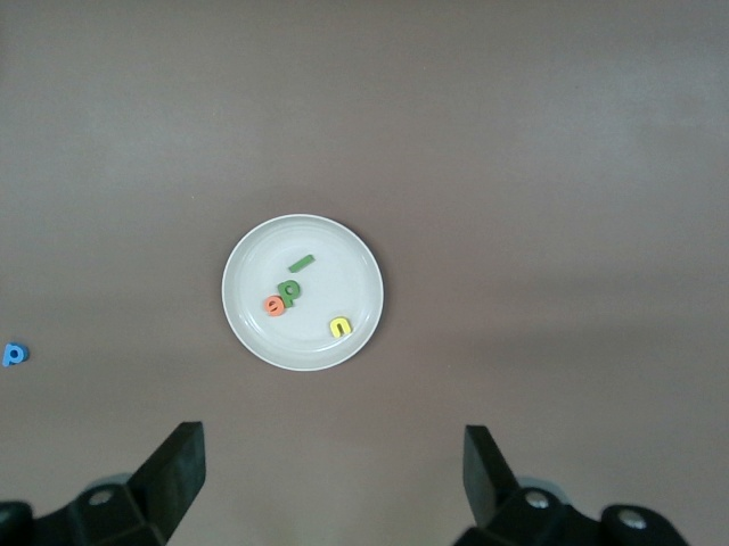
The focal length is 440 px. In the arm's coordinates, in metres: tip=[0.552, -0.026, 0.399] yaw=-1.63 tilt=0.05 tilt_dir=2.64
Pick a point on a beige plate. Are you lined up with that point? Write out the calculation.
Beige plate: pixel (253, 308)
Where the gripper would land: (362, 271)
Gap right in the image ≈ -0.140 m
Gap up in the image ≈ -0.047 m
Image right, in the arm's axes = (cos(yaw), sin(yaw)) = (cos(-1.63), sin(-1.63)) = (-0.059, -0.998)
Image up, in the arm's axes = (-sin(yaw), cos(yaw)) = (0.998, -0.059)
Move = gap right × image right + gap up × image up = -0.140 × (-0.059, -0.998) + (-0.047) × (0.998, -0.059) = (-0.039, 0.142) m
Goal = tip + move = (0.552, -0.026) + (-0.039, 0.142) = (0.513, 0.116) m
Length of the move = √((-0.039)² + 0.142²) = 0.147 m
Lined up (within 0.02 m)? 0.147 ≥ 0.02, so no
